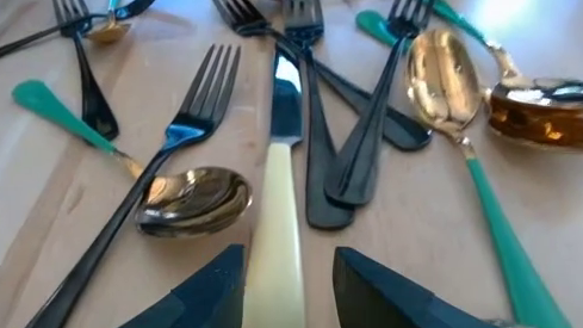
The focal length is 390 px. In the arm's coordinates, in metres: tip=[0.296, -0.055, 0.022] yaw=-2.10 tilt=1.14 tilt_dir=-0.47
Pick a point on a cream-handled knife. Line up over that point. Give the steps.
Cream-handled knife: at (276, 239)
Going straight down, the gripper lands at: (294, 307)
Gap right in the picture ~ -0.005 m
Gap up in the picture ~ 0.027 m
Picture right, in the arm's axes = (cos(yaw), sin(yaw)) = (cos(-2.10), sin(-2.10)) = (-0.505, -0.863)
Picture up, in the arm's axes = (-sin(yaw), cos(yaw)) = (0.863, -0.505)
Move = gap right * picture right + gap up * picture up = -0.005 * (-0.505, -0.863) + 0.027 * (0.863, -0.505) = (0.026, -0.009) m
New position = tip + move = (0.296, -0.055) + (0.026, -0.009) = (0.322, -0.064) m
Distance to move = sqrt(0.026**2 + (-0.009)**2) = 0.028 m
Lined up already (within 0.02 m)? 0.028 >= 0.02, so no
